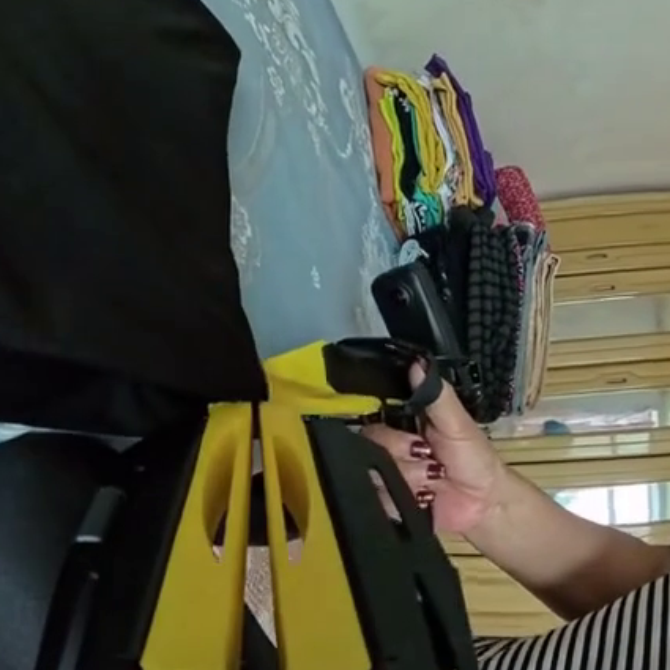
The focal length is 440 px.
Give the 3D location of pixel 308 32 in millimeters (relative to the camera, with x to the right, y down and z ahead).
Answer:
(-36, -783, 1025)

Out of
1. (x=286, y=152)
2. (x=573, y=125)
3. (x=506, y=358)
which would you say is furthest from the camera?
(x=573, y=125)

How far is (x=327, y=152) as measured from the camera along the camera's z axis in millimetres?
951

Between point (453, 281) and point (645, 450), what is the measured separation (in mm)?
1916

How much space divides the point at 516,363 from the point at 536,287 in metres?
0.24

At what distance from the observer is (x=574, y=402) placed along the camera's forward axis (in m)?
2.51

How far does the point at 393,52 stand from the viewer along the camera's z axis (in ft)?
5.43

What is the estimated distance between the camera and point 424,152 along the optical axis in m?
1.44

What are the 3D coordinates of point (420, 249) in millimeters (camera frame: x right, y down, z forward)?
(282, -281, 1468)

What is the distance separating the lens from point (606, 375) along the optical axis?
7.926 ft

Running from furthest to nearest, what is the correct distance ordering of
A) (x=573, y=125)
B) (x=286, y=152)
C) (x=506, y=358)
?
(x=573, y=125), (x=506, y=358), (x=286, y=152)

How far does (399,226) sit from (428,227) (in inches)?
3.88

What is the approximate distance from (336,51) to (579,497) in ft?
8.45

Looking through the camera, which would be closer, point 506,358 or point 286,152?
point 286,152

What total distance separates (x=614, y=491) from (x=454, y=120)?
87.98 inches

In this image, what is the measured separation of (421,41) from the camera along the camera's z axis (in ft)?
5.28

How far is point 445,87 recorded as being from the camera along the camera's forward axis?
4.728 feet

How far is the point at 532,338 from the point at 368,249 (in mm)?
571

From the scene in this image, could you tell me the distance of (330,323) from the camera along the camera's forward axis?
2.600 ft

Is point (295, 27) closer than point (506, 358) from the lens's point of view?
Yes

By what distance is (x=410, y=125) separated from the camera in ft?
4.94

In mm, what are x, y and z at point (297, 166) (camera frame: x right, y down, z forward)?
(-57, -294, 756)
